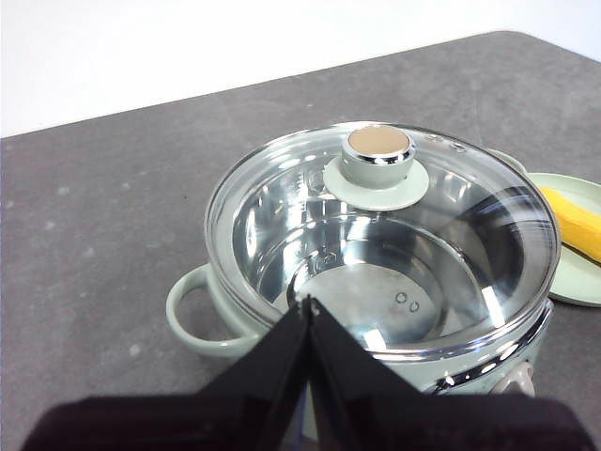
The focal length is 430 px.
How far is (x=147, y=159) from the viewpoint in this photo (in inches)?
23.92

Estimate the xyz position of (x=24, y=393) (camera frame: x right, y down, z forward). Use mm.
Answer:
(-234, 138, 353)

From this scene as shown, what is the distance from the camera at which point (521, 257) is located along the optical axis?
0.273 m

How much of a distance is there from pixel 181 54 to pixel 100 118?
170 mm

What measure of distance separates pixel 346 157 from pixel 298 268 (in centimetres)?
12.1

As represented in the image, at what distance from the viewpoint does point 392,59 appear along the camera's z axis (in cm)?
85.4

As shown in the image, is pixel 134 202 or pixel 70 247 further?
pixel 134 202

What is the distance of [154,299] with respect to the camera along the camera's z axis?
1.389 ft

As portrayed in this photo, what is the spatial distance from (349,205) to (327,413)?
0.600ft

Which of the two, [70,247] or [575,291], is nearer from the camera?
[575,291]

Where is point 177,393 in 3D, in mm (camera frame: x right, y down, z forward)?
(-107, 137, 351)

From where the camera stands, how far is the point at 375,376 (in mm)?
84

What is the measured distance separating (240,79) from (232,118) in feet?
0.443

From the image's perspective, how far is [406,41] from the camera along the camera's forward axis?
2.954 ft

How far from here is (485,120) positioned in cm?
66.2

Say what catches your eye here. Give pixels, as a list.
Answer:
- lid (379, 236)

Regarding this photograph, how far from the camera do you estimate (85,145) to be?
2.101 ft

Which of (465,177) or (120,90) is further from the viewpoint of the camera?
(120,90)
